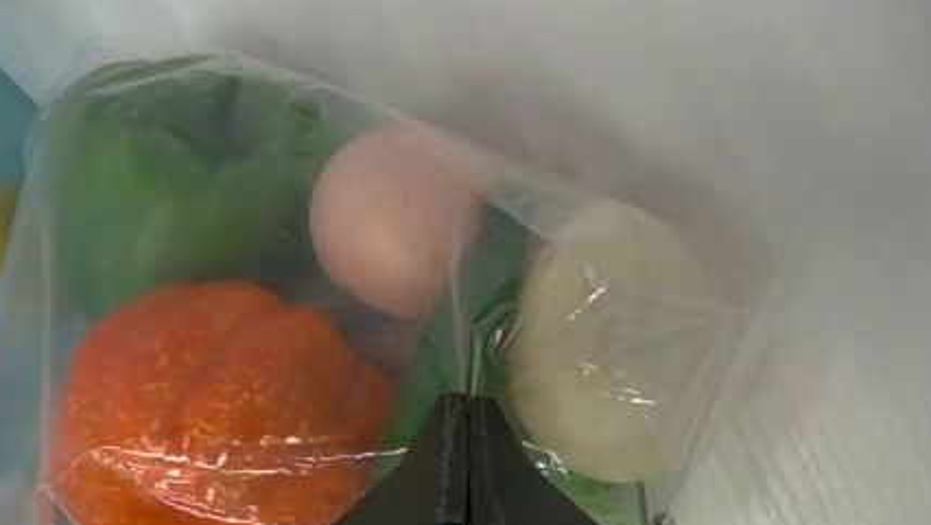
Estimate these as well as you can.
If the gripper visits the green pepper located at <180, 165> and then comes home, is the outward part of the trip rightward as seen from the wrist camera? Return JSON.
Answer:
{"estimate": "no"}
To push the bag located at <258, 263> off the farther of the photo's left and right edges, which side of it do I poke, left or right? Return JSON.
Answer:
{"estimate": "left"}
